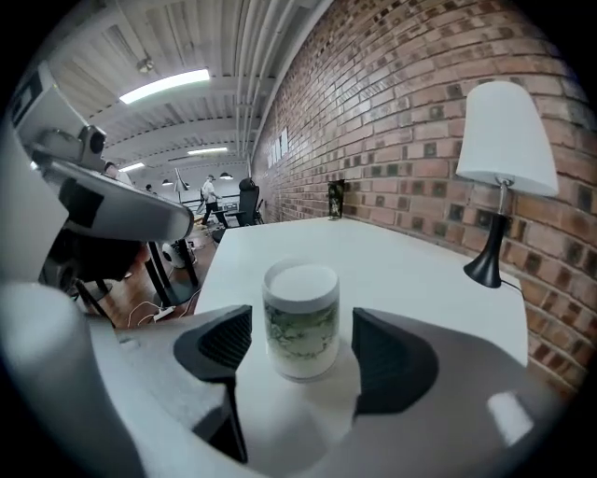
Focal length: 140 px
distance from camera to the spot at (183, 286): 1.28 m
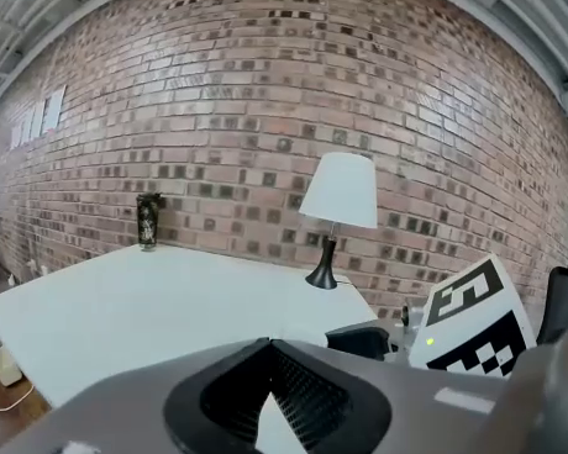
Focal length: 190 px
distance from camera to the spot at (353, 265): 0.66 m
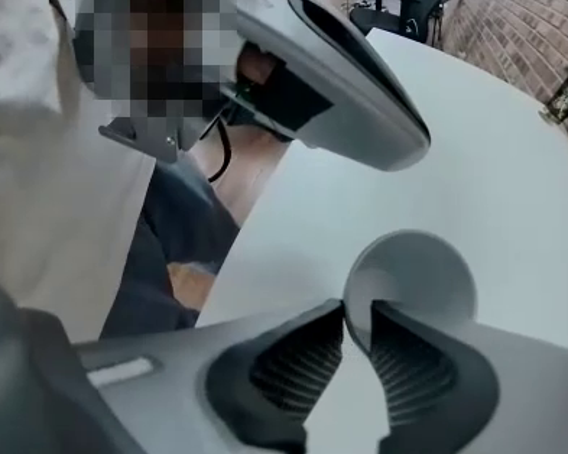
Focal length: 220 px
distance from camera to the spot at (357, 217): 0.22 m
